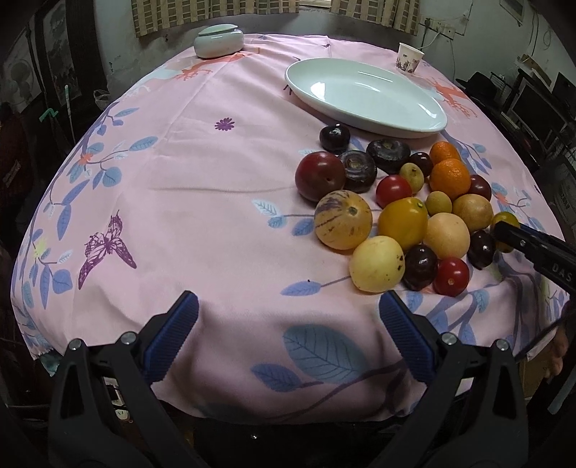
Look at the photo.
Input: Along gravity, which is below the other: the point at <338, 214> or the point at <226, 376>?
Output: the point at <226, 376>
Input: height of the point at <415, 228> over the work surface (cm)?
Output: roughly 2.1 centimeters
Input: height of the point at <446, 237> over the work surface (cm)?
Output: roughly 1.5 centimeters
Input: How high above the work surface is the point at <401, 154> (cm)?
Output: roughly 1.9 centimeters
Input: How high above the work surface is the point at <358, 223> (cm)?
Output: roughly 1.9 centimeters
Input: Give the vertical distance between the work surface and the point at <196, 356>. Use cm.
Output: roughly 0.0 centimeters
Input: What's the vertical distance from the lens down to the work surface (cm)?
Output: roughly 13.0 centimeters
